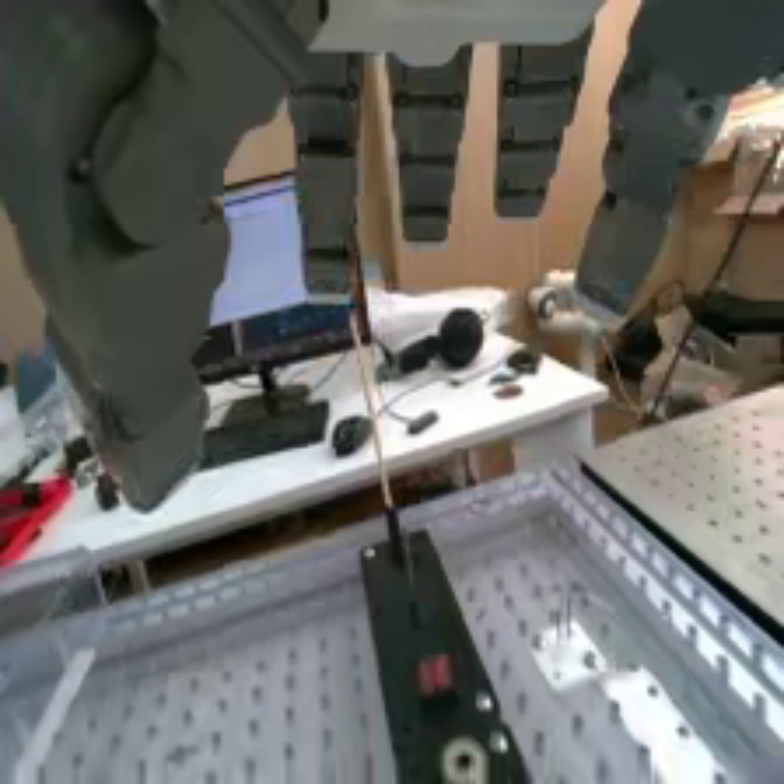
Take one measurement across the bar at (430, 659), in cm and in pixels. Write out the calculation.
Actual size ≈ 6.5 cm
Endpoints: (379, 680), (470, 643)
Size in the image = √((470 - 379)² + (680 - 643)²) = 98 px
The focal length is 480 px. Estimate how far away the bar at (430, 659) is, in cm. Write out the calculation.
Depth = focal length × actual size / size in the image = 480 × 6.5 / 98 = 31.8 cm
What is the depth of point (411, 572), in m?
0.411
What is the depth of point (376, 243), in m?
2.665
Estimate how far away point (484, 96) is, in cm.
264.3
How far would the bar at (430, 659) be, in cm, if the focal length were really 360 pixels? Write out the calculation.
Depth = focal length × actual size / size in the image = 360 × 6.5 / 98 = 23.9 cm
